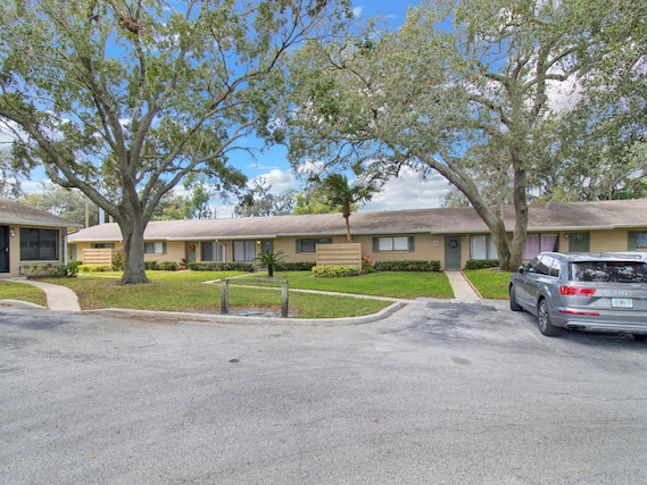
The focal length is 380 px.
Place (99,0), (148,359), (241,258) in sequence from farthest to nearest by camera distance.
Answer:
1. (241,258)
2. (99,0)
3. (148,359)

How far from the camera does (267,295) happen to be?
12.4m

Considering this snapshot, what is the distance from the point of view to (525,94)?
55.3 feet

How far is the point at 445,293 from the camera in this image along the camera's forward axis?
1321 cm

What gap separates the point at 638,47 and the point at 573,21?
4.17 meters

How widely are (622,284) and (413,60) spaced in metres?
10.1

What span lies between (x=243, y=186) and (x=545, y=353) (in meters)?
14.3

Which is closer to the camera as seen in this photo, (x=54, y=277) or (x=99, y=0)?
(x=99, y=0)

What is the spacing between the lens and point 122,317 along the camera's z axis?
905 cm

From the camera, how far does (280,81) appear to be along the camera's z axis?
1296cm

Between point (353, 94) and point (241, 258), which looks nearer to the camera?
point (353, 94)

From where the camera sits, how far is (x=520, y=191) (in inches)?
710

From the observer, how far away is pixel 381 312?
31.5 ft

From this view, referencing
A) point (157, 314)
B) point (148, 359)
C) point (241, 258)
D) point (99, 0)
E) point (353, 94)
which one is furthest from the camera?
point (241, 258)

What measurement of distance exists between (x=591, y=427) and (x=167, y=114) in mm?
15359

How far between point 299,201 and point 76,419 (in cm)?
5127

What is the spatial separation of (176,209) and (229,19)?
4925 centimetres

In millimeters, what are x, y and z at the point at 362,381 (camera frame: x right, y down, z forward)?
(492, 1774, 4878)

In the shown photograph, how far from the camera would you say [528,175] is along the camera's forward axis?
2237 centimetres

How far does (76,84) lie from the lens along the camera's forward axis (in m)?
11.8

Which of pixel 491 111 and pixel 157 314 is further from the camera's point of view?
pixel 491 111

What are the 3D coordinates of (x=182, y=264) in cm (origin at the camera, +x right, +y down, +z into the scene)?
(-988, 151, 2645)

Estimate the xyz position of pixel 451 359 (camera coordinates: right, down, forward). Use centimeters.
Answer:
(199, 182, 594)
